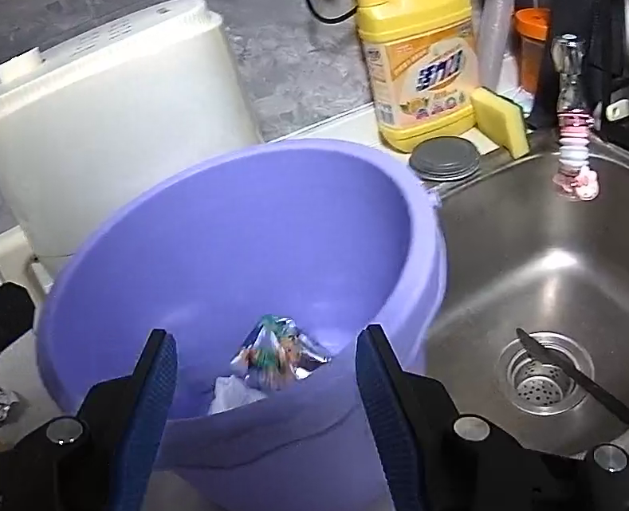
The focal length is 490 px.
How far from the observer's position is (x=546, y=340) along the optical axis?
0.520 metres

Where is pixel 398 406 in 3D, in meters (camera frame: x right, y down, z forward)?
(0.017, 0.030, 0.092)

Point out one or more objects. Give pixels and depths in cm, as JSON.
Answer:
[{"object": "steel sink", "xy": [581, 287], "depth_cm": 54.6}, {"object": "yellow detergent bottle", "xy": [418, 64], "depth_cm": 50.4}]

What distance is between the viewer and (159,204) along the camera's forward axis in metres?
0.284

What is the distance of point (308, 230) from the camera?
0.306 metres

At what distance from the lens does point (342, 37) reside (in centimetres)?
54.0

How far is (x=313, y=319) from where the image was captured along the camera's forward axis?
0.347 meters

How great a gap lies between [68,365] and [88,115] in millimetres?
149

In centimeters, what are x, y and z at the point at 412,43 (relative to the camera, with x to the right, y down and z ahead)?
(11.1, -22.6, 48.9)

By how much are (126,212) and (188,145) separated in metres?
0.061

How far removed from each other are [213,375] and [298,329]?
0.068 m

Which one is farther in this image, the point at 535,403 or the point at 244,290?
the point at 535,403

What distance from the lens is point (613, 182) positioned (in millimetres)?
485

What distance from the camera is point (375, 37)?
0.483 metres

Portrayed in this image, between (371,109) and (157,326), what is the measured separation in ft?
1.361

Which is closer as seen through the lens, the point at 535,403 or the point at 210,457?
the point at 210,457

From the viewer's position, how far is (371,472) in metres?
0.230

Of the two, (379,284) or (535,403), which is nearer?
(379,284)
